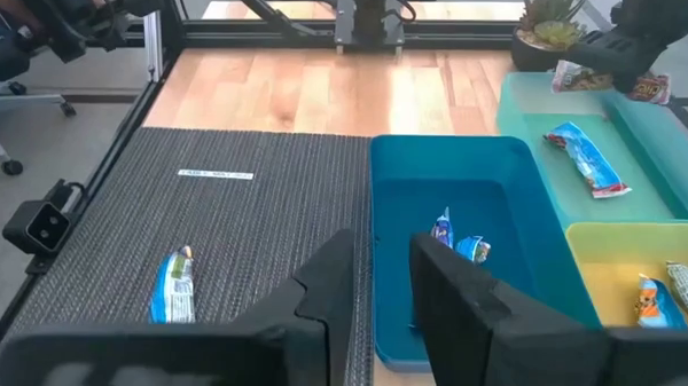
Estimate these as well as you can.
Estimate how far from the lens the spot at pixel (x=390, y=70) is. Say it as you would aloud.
Sixty-four centimetres.
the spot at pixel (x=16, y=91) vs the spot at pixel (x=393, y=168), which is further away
The spot at pixel (x=16, y=91).
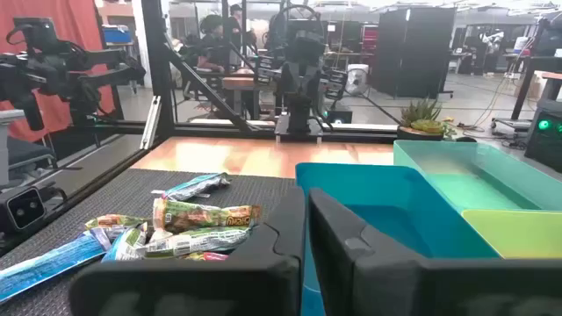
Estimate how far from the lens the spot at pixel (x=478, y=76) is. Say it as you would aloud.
Four hundred forty-seven centimetres.
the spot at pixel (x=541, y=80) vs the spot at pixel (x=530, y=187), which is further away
The spot at pixel (x=541, y=80).
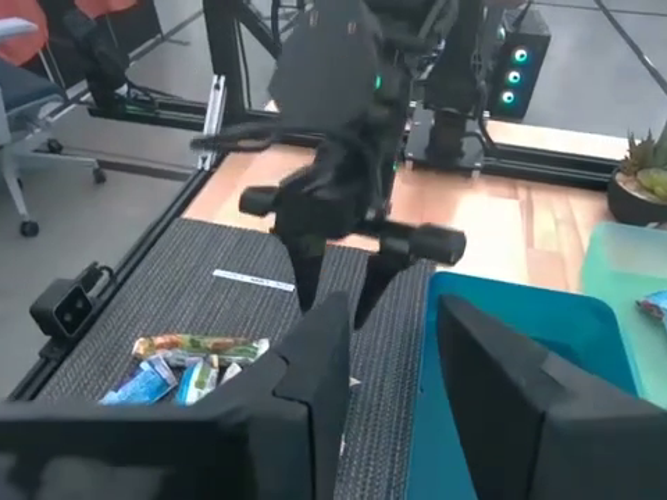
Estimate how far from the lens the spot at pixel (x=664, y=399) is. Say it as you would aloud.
Forty-four centimetres.
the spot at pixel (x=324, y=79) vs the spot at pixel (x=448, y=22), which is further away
The spot at pixel (x=448, y=22).
